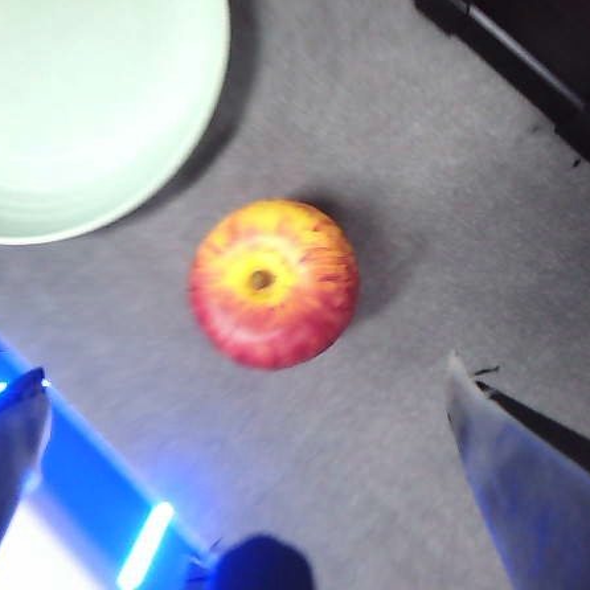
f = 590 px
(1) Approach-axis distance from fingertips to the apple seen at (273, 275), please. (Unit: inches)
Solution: approximately 4.2 in
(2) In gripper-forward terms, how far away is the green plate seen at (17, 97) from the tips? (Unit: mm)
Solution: approximately 210 mm
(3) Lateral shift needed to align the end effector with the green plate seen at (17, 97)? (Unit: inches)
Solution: 4.8 in left
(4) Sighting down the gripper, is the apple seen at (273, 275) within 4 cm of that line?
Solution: yes
